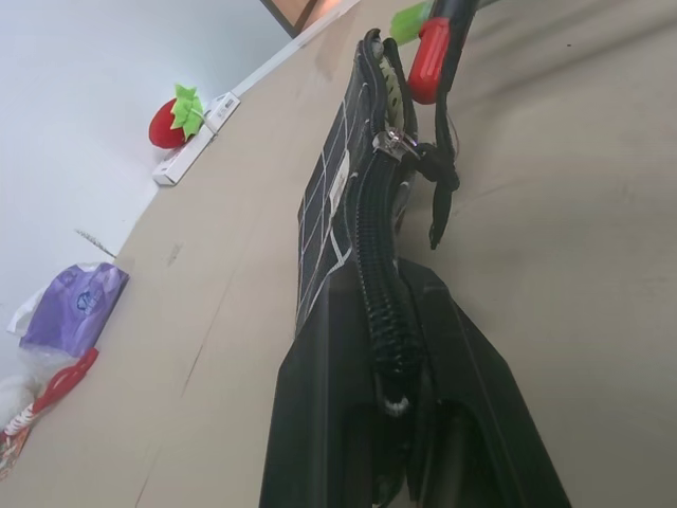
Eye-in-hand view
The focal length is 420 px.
[request] Of the point at 336,32 and the point at 165,129, which is a longer way from the camera?
[reply] point at 165,129
[request] Where along the depth axis is the point at 196,358, counting from the camera? Answer in mm. Leave out the unit.
[reply] 288
[request] Checking: how far is the point at 623,55 from my camera right now? Answer in mm. Leave out the unit.
[reply] 177
